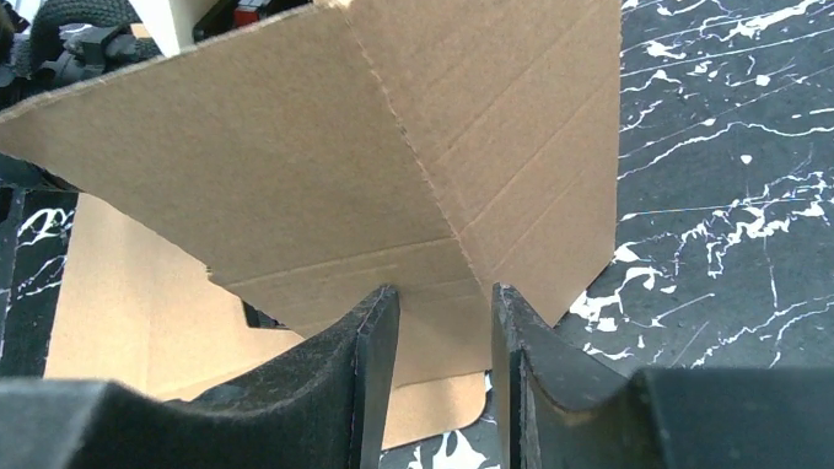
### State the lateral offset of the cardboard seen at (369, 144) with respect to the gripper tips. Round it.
0.01 meters left

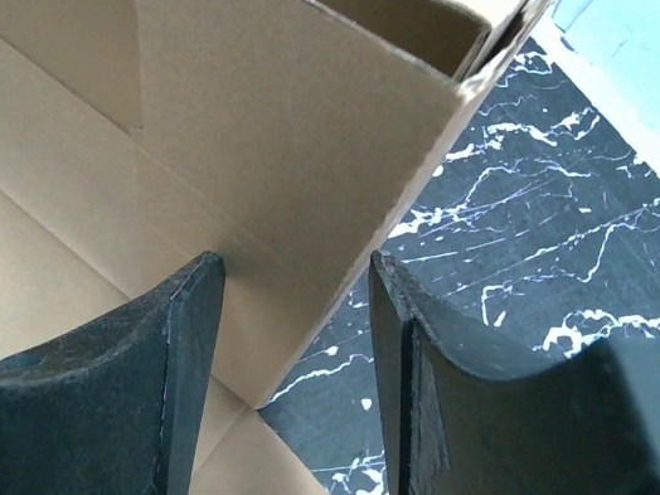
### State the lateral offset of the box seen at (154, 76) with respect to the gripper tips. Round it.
0.03 meters left

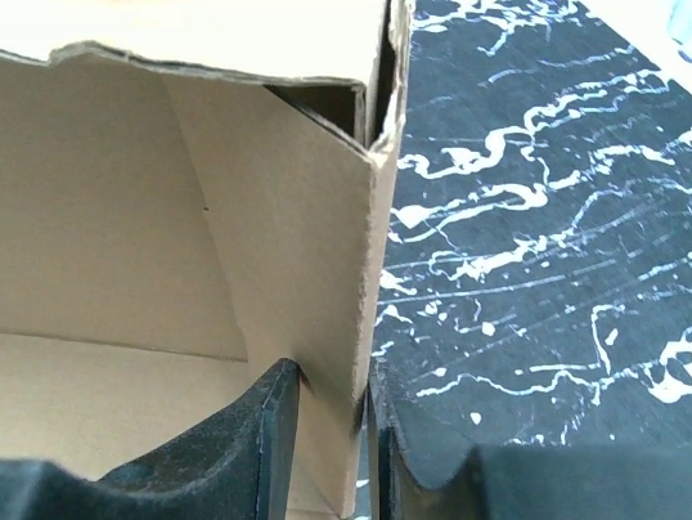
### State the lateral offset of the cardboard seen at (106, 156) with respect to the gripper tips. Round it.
0.06 meters left

